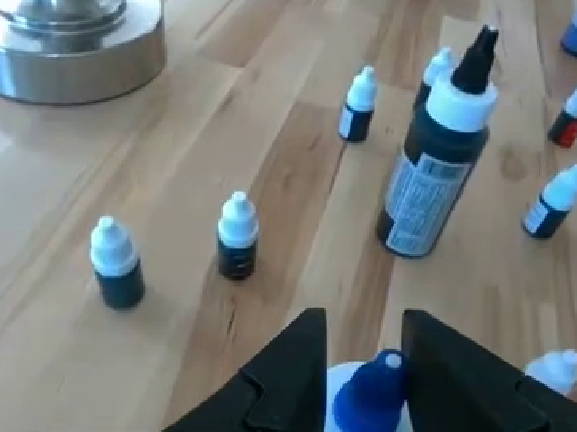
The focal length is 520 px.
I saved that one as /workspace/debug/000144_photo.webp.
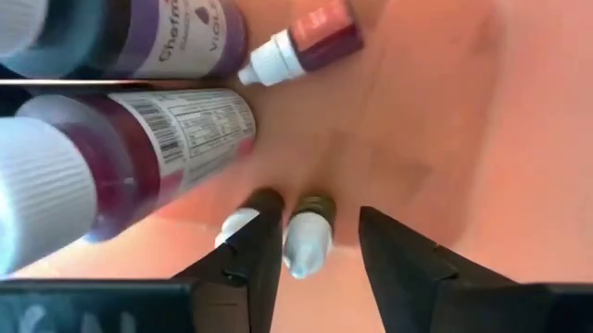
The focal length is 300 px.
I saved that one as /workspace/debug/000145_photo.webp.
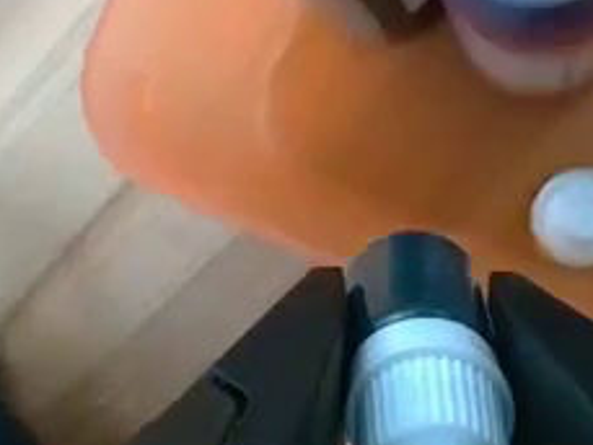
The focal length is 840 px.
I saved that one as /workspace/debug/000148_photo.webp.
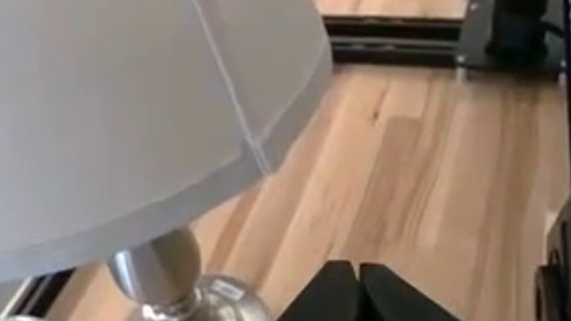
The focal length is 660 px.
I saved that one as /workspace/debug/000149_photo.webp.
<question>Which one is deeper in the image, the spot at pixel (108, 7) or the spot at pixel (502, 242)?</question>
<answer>spot at pixel (502, 242)</answer>
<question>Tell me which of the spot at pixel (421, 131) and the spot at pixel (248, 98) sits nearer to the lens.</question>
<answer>spot at pixel (248, 98)</answer>
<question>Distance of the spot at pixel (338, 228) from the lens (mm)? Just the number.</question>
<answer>617</answer>
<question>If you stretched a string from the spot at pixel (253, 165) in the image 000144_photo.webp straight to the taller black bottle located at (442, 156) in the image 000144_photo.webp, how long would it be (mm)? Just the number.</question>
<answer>127</answer>
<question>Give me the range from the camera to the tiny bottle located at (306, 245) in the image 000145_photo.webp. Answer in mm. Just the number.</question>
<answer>110</answer>
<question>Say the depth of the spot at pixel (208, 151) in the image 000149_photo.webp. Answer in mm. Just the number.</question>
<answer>250</answer>
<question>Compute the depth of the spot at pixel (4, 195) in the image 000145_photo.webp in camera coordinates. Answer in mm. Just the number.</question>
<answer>53</answer>
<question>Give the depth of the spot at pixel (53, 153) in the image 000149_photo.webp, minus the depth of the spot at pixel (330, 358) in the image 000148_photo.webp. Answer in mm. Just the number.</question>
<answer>153</answer>
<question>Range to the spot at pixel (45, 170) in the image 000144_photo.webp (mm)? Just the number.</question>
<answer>296</answer>
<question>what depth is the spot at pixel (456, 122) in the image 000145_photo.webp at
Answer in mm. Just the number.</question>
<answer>124</answer>
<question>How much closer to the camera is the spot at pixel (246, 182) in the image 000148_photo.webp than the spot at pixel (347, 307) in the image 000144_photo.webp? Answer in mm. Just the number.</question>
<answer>38</answer>
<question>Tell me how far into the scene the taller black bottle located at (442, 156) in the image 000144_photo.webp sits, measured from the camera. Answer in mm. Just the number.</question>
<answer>226</answer>
